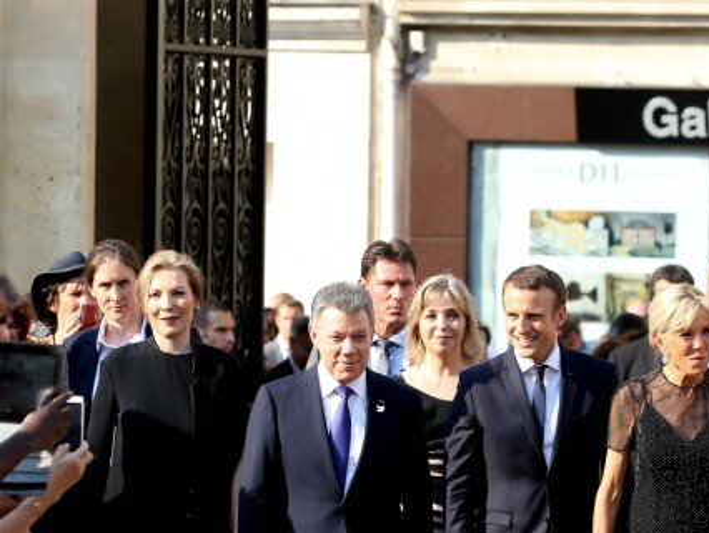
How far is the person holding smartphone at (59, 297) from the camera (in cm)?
2035.7
